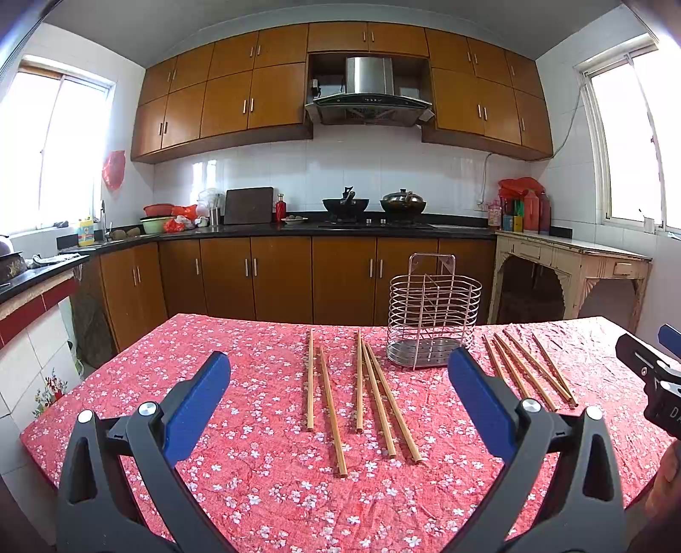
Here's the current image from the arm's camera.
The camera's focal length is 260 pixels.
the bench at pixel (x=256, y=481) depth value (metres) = 0.18
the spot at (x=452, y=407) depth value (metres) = 0.29
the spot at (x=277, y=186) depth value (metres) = 2.01
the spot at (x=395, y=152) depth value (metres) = 1.91
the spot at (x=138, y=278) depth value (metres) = 1.35
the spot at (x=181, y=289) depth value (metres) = 1.63
